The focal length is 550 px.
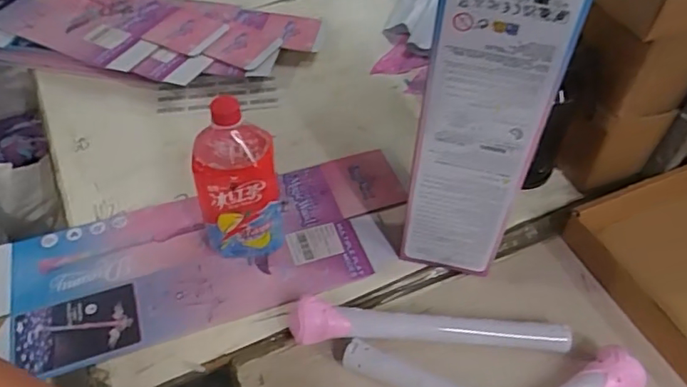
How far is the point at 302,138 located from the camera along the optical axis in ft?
2.767

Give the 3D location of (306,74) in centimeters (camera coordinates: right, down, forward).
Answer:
(-6.6, -20.9, 97.6)

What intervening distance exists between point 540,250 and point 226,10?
28.26 inches

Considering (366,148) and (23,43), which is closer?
(366,148)

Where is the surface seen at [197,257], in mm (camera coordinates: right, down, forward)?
(-184, 80, 696)

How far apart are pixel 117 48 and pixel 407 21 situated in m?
0.518

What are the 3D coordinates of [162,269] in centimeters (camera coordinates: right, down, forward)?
(-22.5, 9.4, 68.6)

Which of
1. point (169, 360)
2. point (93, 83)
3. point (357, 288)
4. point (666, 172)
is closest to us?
point (169, 360)

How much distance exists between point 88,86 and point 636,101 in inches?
33.29

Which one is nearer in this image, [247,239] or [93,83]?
[247,239]

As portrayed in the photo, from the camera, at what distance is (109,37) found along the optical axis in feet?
3.171

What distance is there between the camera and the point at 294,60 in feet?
3.238

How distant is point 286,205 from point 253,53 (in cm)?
33.2

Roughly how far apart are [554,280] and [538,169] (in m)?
0.158

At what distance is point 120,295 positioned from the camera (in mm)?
661

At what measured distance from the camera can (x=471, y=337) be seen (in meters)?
0.619

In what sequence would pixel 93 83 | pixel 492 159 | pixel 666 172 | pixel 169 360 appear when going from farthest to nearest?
pixel 93 83 > pixel 666 172 > pixel 169 360 > pixel 492 159

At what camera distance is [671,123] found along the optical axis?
27.98 inches

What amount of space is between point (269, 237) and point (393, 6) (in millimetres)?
645

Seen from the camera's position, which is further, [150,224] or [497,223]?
[150,224]

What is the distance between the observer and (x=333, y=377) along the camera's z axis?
0.603 meters

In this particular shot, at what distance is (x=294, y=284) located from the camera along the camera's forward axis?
2.218 ft

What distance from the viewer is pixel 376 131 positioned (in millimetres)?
885
